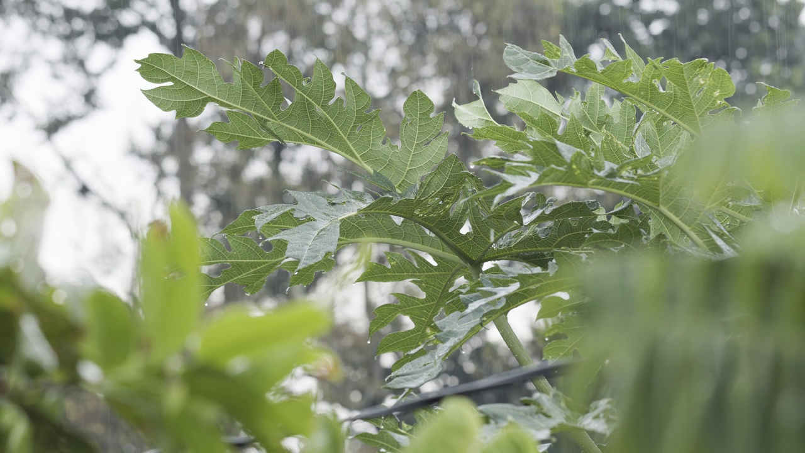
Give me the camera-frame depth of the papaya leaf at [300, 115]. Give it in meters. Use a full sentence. From the viewpoint of this photo, the papaya leaf at [300, 115] is 1.63 metres away.
